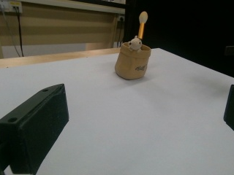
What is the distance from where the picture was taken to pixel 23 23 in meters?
1.398

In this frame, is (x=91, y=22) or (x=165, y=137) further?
(x=91, y=22)

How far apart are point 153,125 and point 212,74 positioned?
0.397m

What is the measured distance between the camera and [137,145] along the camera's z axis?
0.738 ft

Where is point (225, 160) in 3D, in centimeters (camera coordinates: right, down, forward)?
(16.3, 10.9, 22.4)

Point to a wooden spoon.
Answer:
(142, 24)

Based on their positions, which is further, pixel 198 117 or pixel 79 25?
pixel 79 25

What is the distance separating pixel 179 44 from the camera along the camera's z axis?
3.732 ft

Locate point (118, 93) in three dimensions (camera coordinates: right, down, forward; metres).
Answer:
(0.003, 0.013, 0.338)

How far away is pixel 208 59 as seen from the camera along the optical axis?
3.184ft

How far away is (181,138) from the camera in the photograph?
0.249 m

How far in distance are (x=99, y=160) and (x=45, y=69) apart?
26.6 centimetres

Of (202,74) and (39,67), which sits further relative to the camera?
(202,74)

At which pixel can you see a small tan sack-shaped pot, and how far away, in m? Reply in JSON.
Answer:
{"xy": [132, 62], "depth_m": 0.377}

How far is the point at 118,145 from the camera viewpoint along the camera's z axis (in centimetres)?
22.0

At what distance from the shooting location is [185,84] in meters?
0.427

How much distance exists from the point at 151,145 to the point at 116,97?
125mm

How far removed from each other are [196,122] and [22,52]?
1590 millimetres

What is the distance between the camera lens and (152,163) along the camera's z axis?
202 mm
